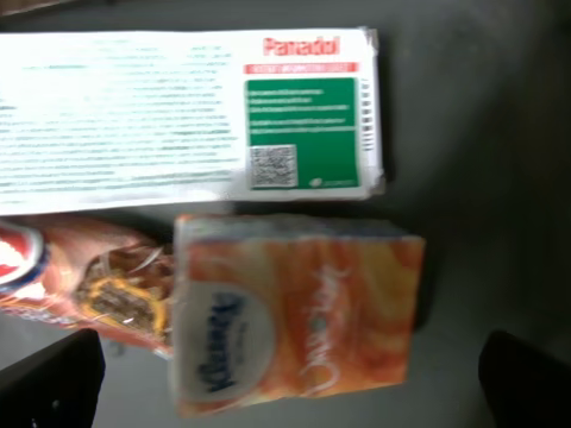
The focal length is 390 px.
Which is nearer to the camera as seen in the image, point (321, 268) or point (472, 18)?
point (321, 268)

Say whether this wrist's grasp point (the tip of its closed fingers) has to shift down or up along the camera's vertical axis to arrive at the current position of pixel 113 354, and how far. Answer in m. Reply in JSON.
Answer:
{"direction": "down", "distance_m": 0.019}

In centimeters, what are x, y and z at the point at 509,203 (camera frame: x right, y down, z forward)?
(8.2, -0.4, 13.9)

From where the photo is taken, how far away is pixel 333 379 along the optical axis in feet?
0.372

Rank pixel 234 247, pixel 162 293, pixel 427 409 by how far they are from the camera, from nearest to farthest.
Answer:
1. pixel 234 247
2. pixel 162 293
3. pixel 427 409

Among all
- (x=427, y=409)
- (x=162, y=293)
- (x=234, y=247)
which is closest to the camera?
(x=234, y=247)

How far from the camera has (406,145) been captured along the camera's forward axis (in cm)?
13.6

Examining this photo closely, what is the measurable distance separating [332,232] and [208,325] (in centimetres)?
4.3

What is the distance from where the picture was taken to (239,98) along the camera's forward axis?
0.117 m

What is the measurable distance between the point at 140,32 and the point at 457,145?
0.110 m

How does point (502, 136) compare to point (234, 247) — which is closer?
point (234, 247)

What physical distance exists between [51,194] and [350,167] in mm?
90

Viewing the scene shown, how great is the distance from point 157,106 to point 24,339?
10.4 centimetres

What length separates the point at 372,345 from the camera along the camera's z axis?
0.115 m

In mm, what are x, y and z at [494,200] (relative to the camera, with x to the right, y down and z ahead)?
(76, -5, 139)

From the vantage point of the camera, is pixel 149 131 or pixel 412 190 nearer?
pixel 149 131

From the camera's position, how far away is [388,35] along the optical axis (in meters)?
0.128

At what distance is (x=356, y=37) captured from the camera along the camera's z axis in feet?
0.392

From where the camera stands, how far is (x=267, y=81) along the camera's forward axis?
0.117 meters

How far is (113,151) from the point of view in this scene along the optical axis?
0.378 feet

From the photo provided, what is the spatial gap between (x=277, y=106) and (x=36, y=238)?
0.083m

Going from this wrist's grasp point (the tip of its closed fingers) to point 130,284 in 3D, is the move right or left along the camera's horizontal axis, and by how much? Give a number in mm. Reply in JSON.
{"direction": "left", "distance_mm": 49}

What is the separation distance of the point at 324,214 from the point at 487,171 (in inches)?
2.42

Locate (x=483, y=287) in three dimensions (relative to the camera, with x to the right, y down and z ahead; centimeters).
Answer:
(7.5, 2.8, 14.5)

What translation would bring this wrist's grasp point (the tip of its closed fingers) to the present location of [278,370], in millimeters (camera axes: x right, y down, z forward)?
(-2, 10, 13)

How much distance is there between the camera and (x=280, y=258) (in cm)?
10.4

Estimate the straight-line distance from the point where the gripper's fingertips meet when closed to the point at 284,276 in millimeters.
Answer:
19
